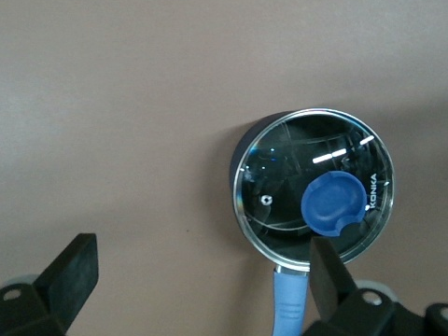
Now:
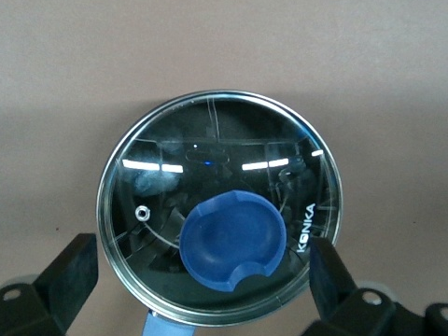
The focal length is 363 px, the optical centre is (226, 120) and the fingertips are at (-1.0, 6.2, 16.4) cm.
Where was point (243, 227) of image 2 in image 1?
[338, 193]
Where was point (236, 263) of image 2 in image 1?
[338, 217]
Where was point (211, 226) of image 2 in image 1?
[319, 196]
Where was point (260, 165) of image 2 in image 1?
[327, 157]
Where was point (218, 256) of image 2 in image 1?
[326, 215]
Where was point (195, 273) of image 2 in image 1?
[314, 227]
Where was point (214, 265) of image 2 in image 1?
[324, 221]
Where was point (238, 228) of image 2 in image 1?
[335, 195]
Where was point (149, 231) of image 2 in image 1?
[272, 211]
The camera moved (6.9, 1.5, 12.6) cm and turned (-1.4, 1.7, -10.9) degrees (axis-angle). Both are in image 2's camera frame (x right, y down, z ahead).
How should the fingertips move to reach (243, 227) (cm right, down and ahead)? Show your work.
Same point in image 1: (338, 193)
Lens distortion: small
With the camera's turn undone = (338, 193) rotated by (1.4, -1.7, 10.9) degrees = (311, 202)
Parallax in x = 311 - 243 = 68 px
Pixels from centre = 311 - 226 = 85 px
Depth = (focal length * move right - pixels from centre * move ahead) / parallax = (363 * 6.9 - 85 * 12.6) / 68 = (2504.7 - 1071) / 68 = 1433.7 / 68 = 21.1 cm
Right of the camera = (x - centre x) * depth / focal length = (243 - 226) * 21.1 / 363 = 1.0 cm
Down from the camera = (y - centre y) * depth / focal length = (227 - 120) * 21.1 / 363 = 6.2 cm
From the fingertips = (right, down, depth) - fingertips = (1.0, 6.2, 21.1) - (-1.0, 6.2, 16.4) = (2.0, 0.0, 4.7) cm
If I closed now, would that point be between the fingertips? no
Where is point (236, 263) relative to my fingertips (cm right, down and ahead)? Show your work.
Same point in image 1: (338, 217)
Lens distortion: small
With the camera's turn undone = (338, 217) rotated by (1.4, -1.7, 10.9) degrees = (307, 225)
Parallax in x = 307 - 236 = 71 px
Pixels from centre = 307 - 226 = 81 px
Depth = (focal length * move right - pixels from centre * move ahead) / parallax = (363 * 6.9 - 81 * 12.6) / 71 = (2504.7 - 1020.6) / 71 = 1484.1 / 71 = 20.9 cm
Right of the camera = (x - centre x) * depth / focal length = (236 - 226) * 20.9 / 363 = 0.6 cm
Down from the camera = (y - centre y) * depth / focal length = (263 - 120) * 20.9 / 363 = 8.2 cm
From the fingertips = (right, down, depth) - fingertips = (0.6, 8.2, 20.9) - (-1.0, 6.2, 16.4) = (1.6, 2.0, 4.5) cm
If I closed now, would that point be between the fingertips? no
